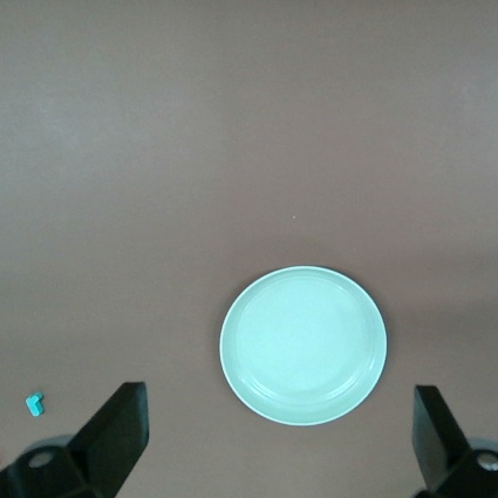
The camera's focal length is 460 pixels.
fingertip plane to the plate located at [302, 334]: 38 cm
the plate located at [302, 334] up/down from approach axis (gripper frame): down: 11 cm
